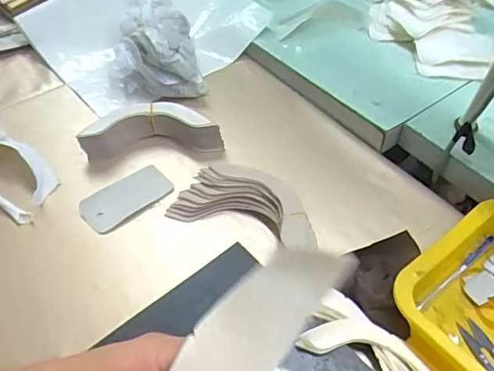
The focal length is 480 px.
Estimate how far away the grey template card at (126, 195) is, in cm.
55.2
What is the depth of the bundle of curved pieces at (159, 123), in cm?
59.6
